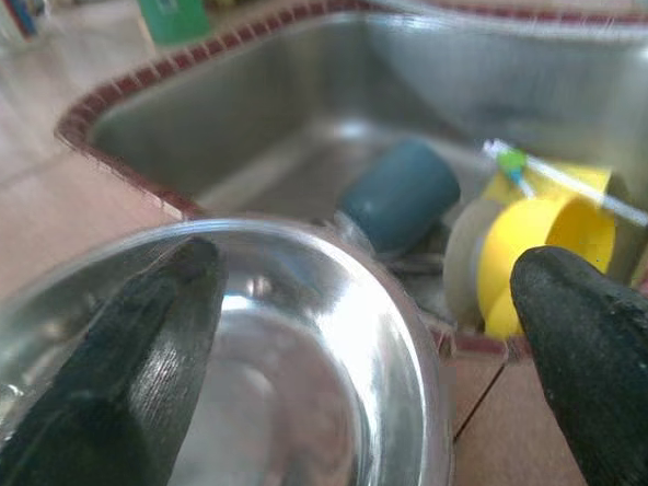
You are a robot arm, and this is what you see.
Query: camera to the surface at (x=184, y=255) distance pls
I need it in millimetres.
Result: 87 millimetres or so.
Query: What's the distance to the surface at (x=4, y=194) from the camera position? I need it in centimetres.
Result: I'd say 26.4 centimetres.
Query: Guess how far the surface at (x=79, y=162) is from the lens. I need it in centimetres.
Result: About 28.0 centimetres from the camera.
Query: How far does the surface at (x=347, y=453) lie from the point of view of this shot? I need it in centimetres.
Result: Approximately 12.1 centimetres.
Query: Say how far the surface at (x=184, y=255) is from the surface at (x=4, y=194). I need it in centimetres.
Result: ~24.3 centimetres
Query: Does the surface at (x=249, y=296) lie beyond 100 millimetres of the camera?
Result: yes
